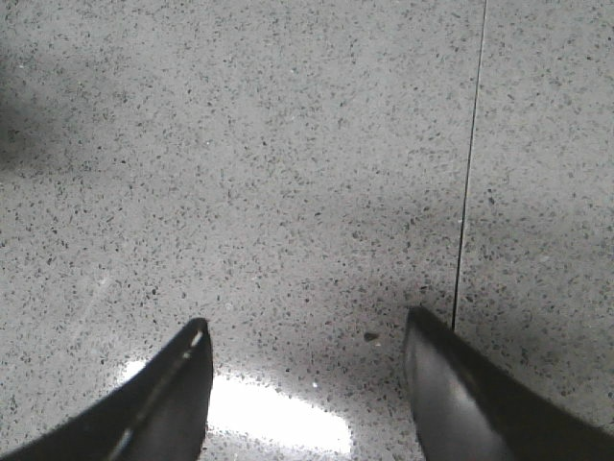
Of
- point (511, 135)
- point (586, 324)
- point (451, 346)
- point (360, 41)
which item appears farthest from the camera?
point (360, 41)

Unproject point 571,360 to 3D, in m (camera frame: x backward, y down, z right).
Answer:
(-0.238, 0.070, 0.133)

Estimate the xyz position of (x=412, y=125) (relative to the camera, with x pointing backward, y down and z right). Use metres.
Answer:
(-0.277, -0.055, 0.063)

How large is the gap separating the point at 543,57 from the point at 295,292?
7.79 inches

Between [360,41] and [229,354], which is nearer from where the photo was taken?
[229,354]

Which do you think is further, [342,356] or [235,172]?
[235,172]

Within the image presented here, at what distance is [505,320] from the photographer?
0.25m

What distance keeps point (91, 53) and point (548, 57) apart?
0.28m

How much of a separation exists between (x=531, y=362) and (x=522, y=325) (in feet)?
0.06

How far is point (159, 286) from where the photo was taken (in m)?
0.27

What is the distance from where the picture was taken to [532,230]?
10.03 inches

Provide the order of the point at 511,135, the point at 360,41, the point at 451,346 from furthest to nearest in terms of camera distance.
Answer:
the point at 360,41
the point at 511,135
the point at 451,346

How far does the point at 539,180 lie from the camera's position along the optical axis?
10.26 inches

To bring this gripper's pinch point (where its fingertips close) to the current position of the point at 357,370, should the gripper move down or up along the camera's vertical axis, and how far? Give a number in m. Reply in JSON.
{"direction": "down", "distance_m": 0.047}

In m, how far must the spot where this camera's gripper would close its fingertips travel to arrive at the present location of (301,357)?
0.14

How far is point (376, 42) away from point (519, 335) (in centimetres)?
18.7

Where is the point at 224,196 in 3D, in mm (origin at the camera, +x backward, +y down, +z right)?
(-280, -14, -47)

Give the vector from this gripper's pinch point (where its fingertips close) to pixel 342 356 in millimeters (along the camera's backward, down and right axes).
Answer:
(-134, 41, 17)

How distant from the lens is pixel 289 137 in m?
0.28

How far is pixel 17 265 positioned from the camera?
28.5 centimetres

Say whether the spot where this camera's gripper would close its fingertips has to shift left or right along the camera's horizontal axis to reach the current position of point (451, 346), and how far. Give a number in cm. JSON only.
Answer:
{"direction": "right", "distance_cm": 2.6}

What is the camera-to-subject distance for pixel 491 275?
25.2cm

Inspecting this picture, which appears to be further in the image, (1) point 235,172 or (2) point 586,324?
(1) point 235,172

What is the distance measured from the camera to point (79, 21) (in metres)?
0.32

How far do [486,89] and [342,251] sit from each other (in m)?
0.13

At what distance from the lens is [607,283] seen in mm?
244

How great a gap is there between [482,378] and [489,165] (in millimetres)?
207
